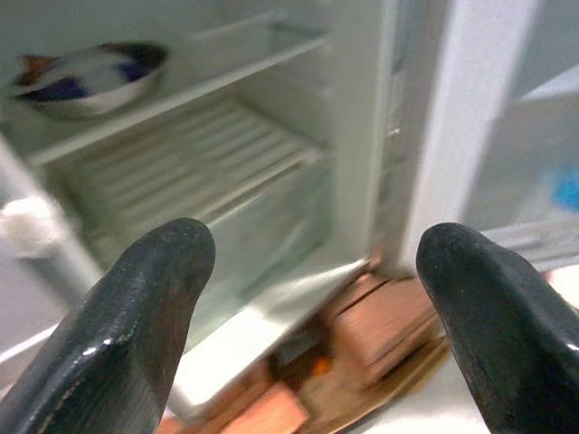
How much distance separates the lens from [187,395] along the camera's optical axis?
1.903 feet

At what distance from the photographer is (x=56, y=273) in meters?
0.295

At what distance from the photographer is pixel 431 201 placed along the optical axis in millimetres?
531

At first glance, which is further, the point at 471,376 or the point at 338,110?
the point at 338,110

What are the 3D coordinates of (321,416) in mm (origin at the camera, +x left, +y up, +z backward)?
(-61, -431, -783)

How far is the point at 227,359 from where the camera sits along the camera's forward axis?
0.622 meters

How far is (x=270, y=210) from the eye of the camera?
60.0cm

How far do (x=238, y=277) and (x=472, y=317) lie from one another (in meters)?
0.581

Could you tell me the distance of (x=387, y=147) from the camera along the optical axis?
53.4 cm

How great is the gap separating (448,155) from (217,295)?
0.419 metres

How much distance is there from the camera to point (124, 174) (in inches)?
22.78

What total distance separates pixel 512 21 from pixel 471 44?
5.0 centimetres

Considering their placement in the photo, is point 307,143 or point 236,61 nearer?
point 236,61

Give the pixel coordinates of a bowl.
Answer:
[87, 77]

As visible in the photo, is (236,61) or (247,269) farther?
(247,269)

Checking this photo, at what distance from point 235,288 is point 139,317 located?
0.604 m

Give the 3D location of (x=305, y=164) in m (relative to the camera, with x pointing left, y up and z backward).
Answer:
(-0.020, 0.087, -0.592)

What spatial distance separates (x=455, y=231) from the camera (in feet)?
0.292
